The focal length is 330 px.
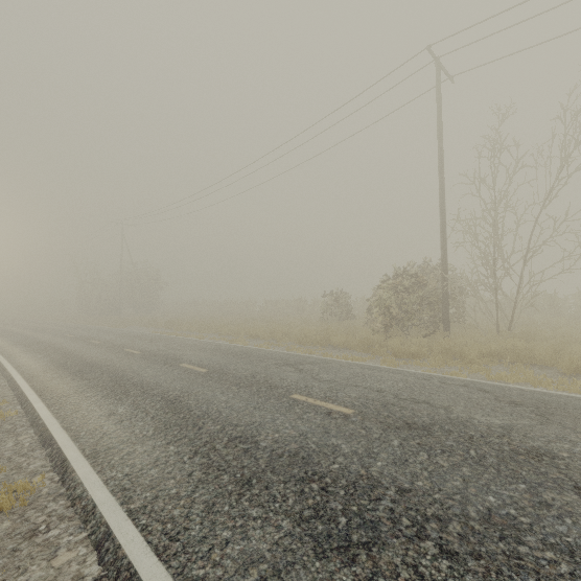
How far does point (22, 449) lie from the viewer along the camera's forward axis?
5.65 meters

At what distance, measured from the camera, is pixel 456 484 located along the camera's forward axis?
3601 millimetres

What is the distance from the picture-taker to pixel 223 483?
13.0 feet

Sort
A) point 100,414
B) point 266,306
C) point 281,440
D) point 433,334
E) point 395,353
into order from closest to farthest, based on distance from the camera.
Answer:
point 281,440 → point 100,414 → point 395,353 → point 433,334 → point 266,306

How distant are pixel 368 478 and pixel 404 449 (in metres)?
0.84

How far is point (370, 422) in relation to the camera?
17.4 feet

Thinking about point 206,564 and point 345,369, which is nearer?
point 206,564

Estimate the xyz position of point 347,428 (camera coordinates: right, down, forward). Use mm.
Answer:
(875, 2127, 5132)

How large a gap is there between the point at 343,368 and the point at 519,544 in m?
6.45

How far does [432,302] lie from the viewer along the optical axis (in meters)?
13.8

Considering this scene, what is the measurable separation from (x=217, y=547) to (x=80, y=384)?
25.3 feet

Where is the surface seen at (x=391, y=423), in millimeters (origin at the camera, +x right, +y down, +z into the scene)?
(1575, 2084, 5216)

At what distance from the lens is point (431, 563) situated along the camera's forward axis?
8.71 ft

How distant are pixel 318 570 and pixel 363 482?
122cm

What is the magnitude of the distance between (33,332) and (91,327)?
3.62 metres

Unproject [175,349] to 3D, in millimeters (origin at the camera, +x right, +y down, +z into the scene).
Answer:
(-4607, 2386, 13472)

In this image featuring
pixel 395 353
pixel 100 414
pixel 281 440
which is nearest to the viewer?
pixel 281 440

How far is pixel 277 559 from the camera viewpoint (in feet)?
9.29

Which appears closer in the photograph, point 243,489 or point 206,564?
point 206,564

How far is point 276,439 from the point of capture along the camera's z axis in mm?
4948

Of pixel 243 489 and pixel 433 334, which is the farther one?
pixel 433 334
